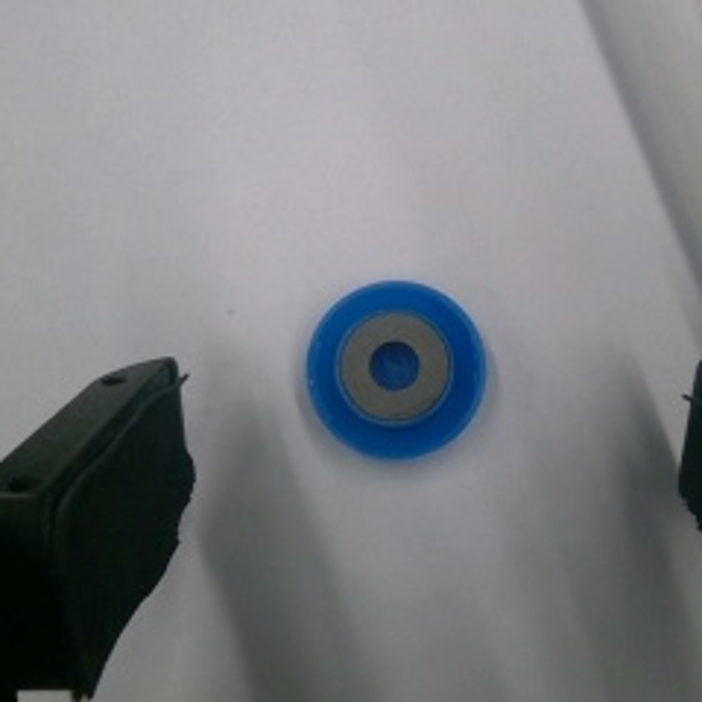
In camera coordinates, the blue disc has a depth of 10 centimeters.
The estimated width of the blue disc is 3 centimeters.
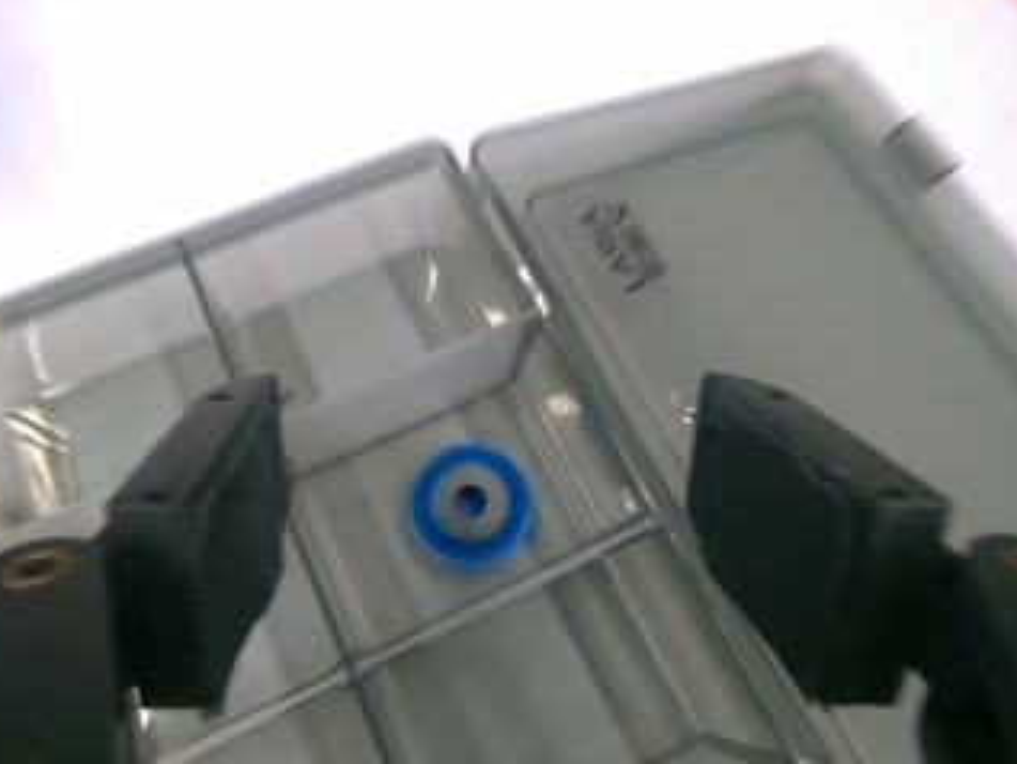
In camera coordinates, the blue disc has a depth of 17 centimeters.
